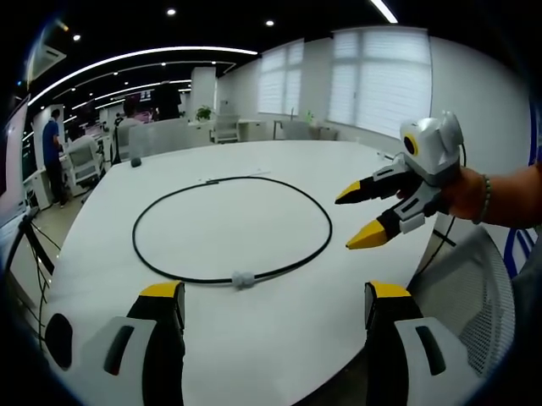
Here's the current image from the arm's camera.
Question: What's the distance to the spot at pixel (x=161, y=188) from the camera position?
Answer: 50.7 cm

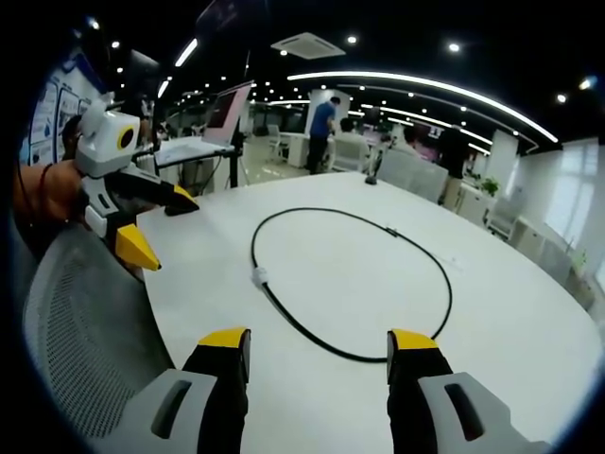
Question: What's the distance to the spot at pixel (x=293, y=100) from the camera position?
Answer: 525.6 cm

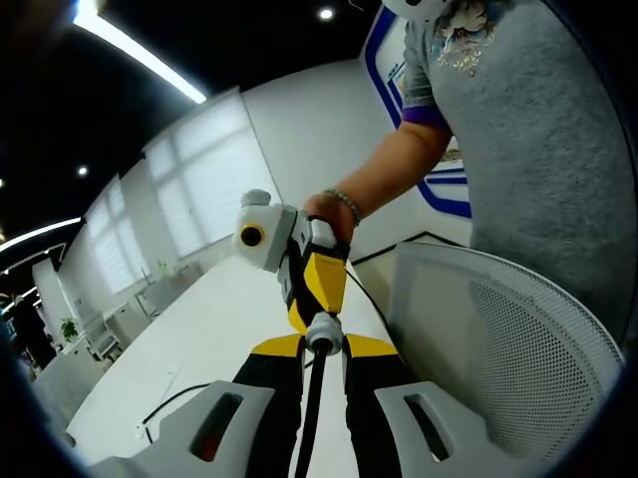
Question: What's the distance to the spot at pixel (x=442, y=217) from the camera position?
Answer: 194.2 cm

